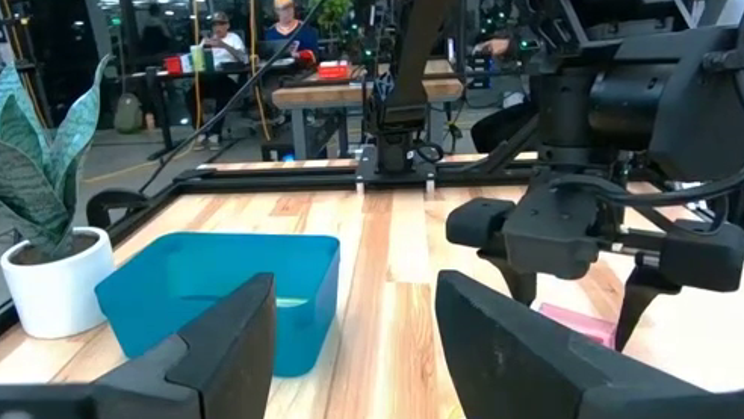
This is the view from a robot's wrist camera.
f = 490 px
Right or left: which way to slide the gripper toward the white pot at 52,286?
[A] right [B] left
B
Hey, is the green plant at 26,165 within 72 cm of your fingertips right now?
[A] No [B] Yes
B
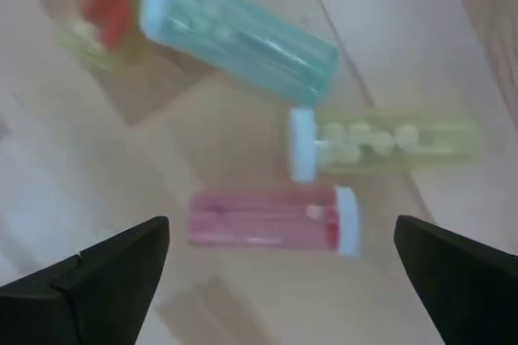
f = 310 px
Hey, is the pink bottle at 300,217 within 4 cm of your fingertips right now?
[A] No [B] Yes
B
